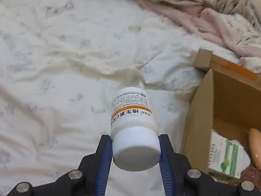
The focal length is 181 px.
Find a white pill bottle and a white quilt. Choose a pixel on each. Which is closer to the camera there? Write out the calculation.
White pill bottle: pixel (132, 118), depth ≈ 11.6 cm
White quilt: pixel (32, 74), depth ≈ 32.1 cm
Comparison: 11.6 < 32.1
Closer: white pill bottle
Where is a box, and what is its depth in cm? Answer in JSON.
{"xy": [198, 121], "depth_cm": 23.9}
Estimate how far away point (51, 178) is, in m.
0.20
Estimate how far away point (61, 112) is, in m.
0.28
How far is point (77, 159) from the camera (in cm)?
22.9
